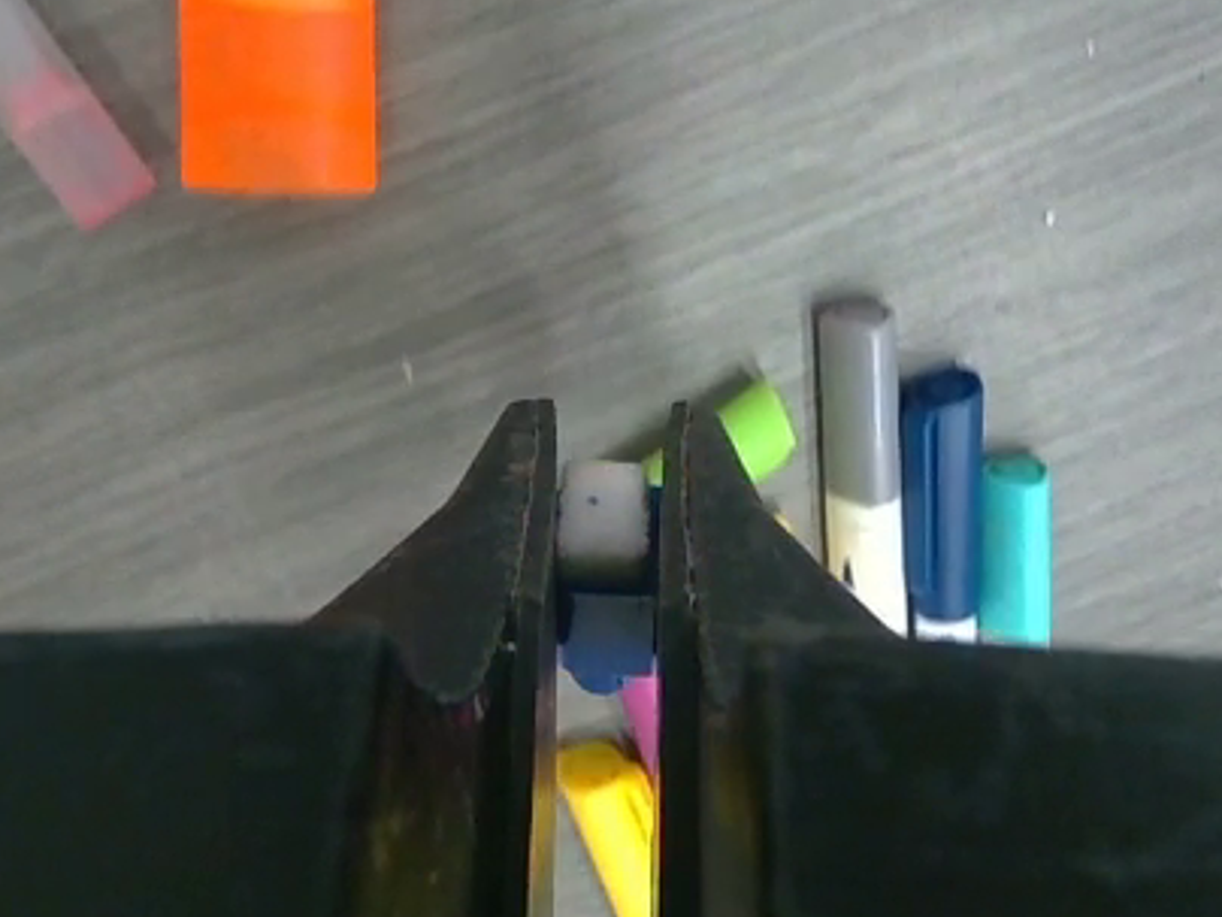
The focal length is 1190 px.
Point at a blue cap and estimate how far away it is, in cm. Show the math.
Pixel: (942, 404)
Edges: (942, 370), (942, 618)
Apparent span = 618 - 370 = 248 px
Actual span ≈ 4.1 cm
Depth = focal length × actual span / apparent span = 1190 × 4.1 / 248 = 19.7 cm
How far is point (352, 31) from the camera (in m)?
0.160
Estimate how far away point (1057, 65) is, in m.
0.184
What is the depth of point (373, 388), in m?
0.185
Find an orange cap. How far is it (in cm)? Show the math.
Pixel: (276, 34)
Edges: (182, 77), (373, 77)
Apparent span = 373 - 182 = 191 px
Actual span ≈ 2.5 cm
Depth = focal length × actual span / apparent span = 1190 × 2.5 / 191 = 15.6 cm
